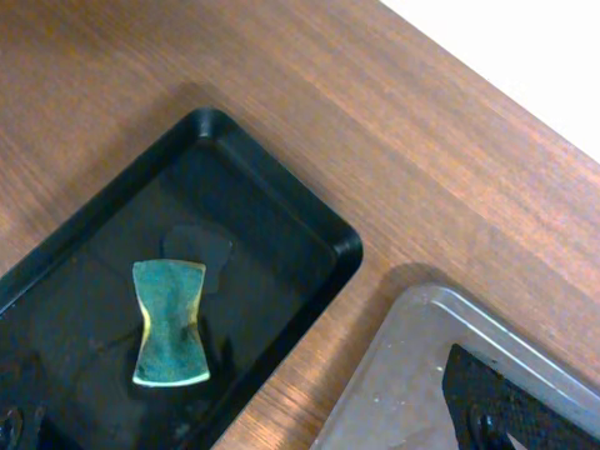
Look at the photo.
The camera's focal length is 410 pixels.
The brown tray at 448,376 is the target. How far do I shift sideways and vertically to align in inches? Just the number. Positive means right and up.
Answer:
(+1.9, -0.1)
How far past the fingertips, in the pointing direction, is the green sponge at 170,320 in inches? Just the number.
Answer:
6.6
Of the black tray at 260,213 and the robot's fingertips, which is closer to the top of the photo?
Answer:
the black tray at 260,213
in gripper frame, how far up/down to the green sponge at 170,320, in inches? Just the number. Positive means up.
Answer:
-4.9
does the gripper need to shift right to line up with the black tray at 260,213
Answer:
yes
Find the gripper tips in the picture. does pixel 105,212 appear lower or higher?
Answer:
higher
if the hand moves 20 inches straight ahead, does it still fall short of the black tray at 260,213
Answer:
no
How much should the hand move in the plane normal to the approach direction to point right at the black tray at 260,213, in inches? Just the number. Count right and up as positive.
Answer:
(+0.4, -3.1)
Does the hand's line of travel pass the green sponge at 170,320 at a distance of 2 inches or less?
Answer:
no
